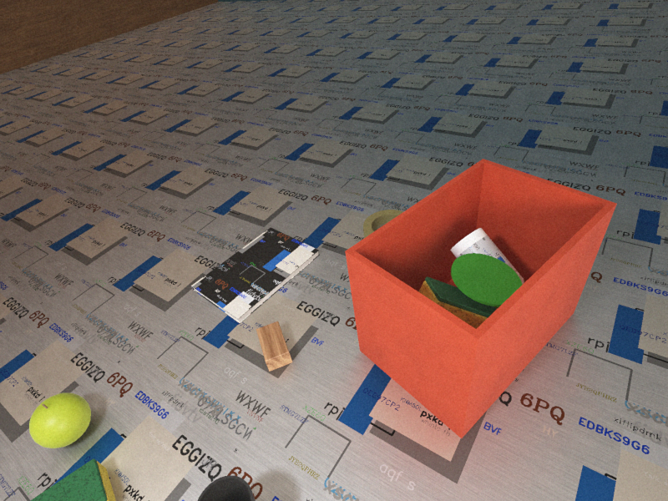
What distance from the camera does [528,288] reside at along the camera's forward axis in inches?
17.33

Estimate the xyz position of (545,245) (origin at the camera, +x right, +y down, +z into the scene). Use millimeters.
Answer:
(333, -9, 635)

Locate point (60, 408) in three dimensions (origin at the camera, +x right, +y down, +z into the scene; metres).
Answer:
(-0.393, 0.227, 0.580)

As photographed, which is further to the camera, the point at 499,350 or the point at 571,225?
the point at 571,225

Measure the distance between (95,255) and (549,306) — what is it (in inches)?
37.85

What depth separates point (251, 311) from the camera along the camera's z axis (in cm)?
76.3

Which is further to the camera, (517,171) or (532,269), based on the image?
(532,269)

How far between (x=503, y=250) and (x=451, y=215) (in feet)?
0.443

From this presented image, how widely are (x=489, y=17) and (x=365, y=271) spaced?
218.7cm

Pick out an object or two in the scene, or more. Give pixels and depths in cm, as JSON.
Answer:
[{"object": "coaster", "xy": [484, 278], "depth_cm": 54.8}, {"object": "book", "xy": [255, 273], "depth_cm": 82.6}, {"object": "block", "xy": [274, 346], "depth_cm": 66.1}]

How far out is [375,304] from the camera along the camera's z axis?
1.762 ft

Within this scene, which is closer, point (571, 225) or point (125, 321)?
point (571, 225)

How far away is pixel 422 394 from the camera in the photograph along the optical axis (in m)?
0.568

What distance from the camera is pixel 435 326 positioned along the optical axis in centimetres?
44.9

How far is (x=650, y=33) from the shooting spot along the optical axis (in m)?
1.622

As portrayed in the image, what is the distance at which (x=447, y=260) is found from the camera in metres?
0.711

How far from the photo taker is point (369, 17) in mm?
2484

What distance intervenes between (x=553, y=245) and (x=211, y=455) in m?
0.593
